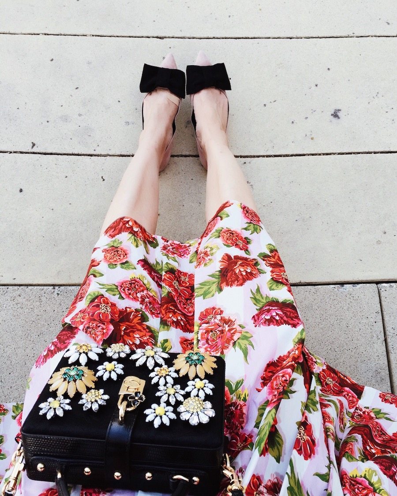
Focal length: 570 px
Quick check: width of the gold clasp @ 131,394? Measure in centimeters. Round it. Leave out the unit. -> 3
Quick check: width of the black leather strap @ 119,446? Measure in centimeters. Round it. Leave out the unit. -> 2
I'm curious how long the gold clasp @ 131,394 is. Measure in centimeters. Round it. Leave out the unit. -> 5
Check the length of the black bow on shoe @ 162,80. Measure in centimeters. Round it. Leave out the unit. -> 8
Which object lies further away from the lens, the black leather strap @ 119,446 or the black bow on shoe @ 162,80? -> black bow on shoe
